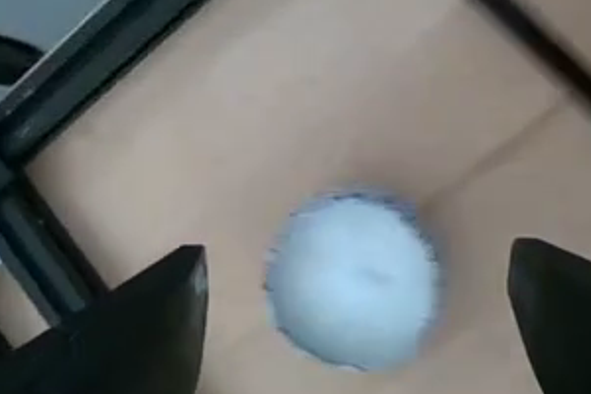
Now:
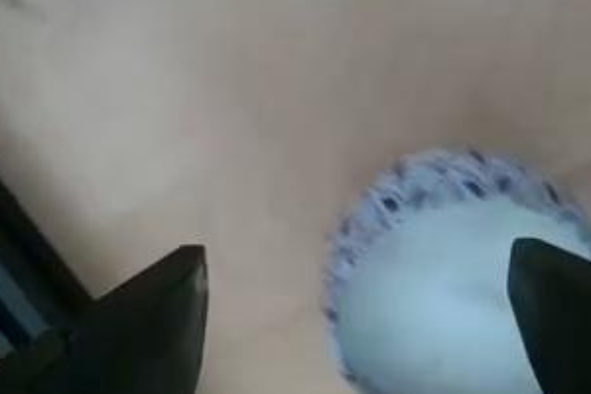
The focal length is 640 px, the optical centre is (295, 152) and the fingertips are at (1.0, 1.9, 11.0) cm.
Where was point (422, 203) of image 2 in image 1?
[325, 216]
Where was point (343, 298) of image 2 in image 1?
[273, 275]
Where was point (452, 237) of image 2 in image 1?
[341, 235]
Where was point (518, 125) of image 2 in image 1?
[384, 172]
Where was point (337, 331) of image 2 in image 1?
[272, 298]
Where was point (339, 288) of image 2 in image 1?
[269, 268]
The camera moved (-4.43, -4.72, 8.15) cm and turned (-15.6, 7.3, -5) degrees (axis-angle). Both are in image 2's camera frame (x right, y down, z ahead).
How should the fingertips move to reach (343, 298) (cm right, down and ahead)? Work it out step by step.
Match in image 1: (273, 275)
Lens distortion: small
Without the rotation = (273, 275) rotated by (15.6, -7.3, 5) degrees = (188, 94)
Parallax in y = 94 - 298 = -204 px
Pixels from centre = 94 - 152 = -58 px
Depth = (focal length × move down - pixels from centre × move ahead) / parallax = (640 × (-4.72) - (-58) × 8.15) / (-204) = (-3020.8 - (-472.7)) / (-204) = -2548.1 / (-204) = 12.5 cm
Right of the camera = (x - centre x) × depth / focal length = (343 - 295) × 12.5 / 640 = 0.9 cm
Down from the camera = (y - centre y) × depth / focal length = (298 - 152) × 12.5 / 640 = 2.9 cm
Offset = (right, down, depth) - fingertips = (0.9, 2.9, 12.5) - (1.0, 1.9, 11.0) = (-0.1, 1.0, 1.5) cm
Would closing now pinch that exact spot? maybe
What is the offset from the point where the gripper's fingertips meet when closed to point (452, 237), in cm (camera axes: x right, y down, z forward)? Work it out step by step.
Match in image 1: (341, 235)
Lens distortion: small
Without the rotation = (341, 235) rotated by (15.6, -7.3, 5) degrees = (259, 60)
Parallax in x = 259 - 452 = -193 px
Pixels from centre = 259 - 295 = -36 px
Depth = (focal length × move right - pixels from centre × move ahead) / parallax = (640 × (-4.43) - (-36) × 8.15) / (-193) = (-2835.2 - (-293.4)) / (-193) = -2541.8 / (-193) = 13.2 cm
Right of the camera = (x - centre x) × depth / focal length = (452 - 295) × 13.2 / 640 = 3.2 cm
Down from the camera = (y - centre y) × depth / focal length = (237 - 152) × 13.2 / 640 = 1.8 cm
Offset = (right, down, depth) - fingertips = (3.2, 1.8, 13.2) - (1.0, 1.9, 11.0) = (2.2, -0.1, 2.2) cm
Would closing now pinch that exact spot? no
